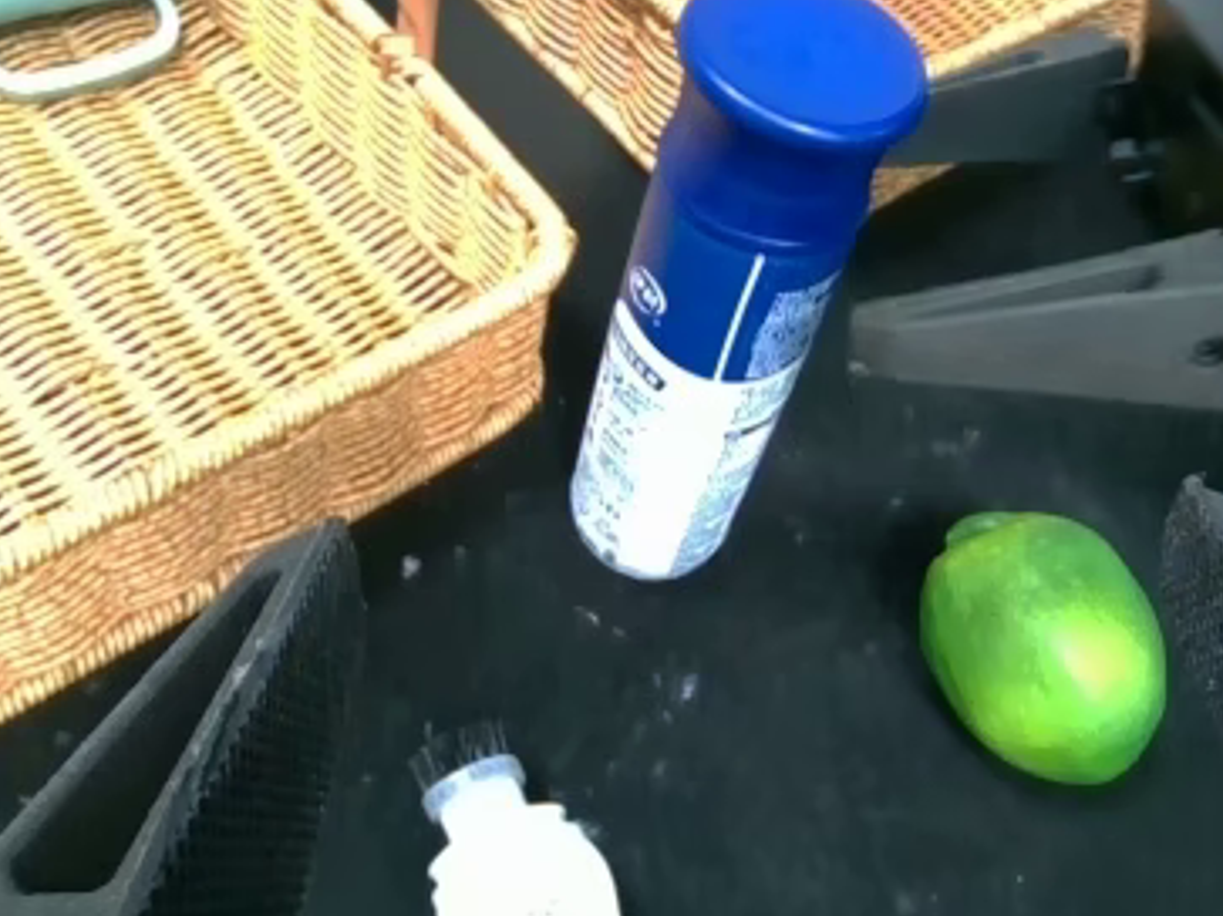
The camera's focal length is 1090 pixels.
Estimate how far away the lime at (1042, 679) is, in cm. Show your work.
Real span ≈ 7.4 cm
Opposite edges: (1042, 516), (1042, 776)
Span in the image = 776 − 516 = 260 px
Depth = focal length × real span / span in the image = 1090 × 7.4 / 260 = 31.0 cm
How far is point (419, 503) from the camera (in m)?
0.335
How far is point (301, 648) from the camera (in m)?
0.104
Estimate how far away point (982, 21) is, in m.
0.521
